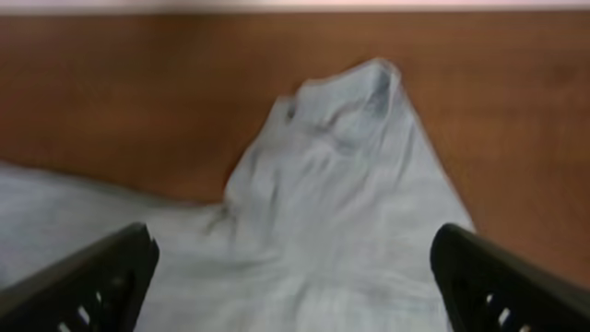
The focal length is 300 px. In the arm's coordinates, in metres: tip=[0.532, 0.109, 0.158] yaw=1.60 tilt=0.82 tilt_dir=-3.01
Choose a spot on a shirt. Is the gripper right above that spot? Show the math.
Shirt: at (332, 175)
Spot straight below the gripper: (315, 282)
Error right in the picture ≈ 0.018 m
Error up in the picture ≈ 0.089 m
Picture right, in the arm's axes = (cos(yaw), sin(yaw)) = (cos(1.60), sin(1.60)) = (-0.029, 1.000)
Picture up, in the arm's axes = (-sin(yaw), cos(yaw)) = (-1.000, -0.029)
Move = error right × picture right + error up × picture up = 0.018 × (-0.029, 1.000) + 0.089 × (-1.000, -0.029) = (-0.090, 0.015) m
Target = tip + move = (0.532, 0.109) + (-0.090, 0.015) = (0.442, 0.124) m
Length of the move = √((-0.090)² + 0.015²) = 0.091 m
Lined up (within 0.02 m)? 0.091 ≥ 0.02, so no
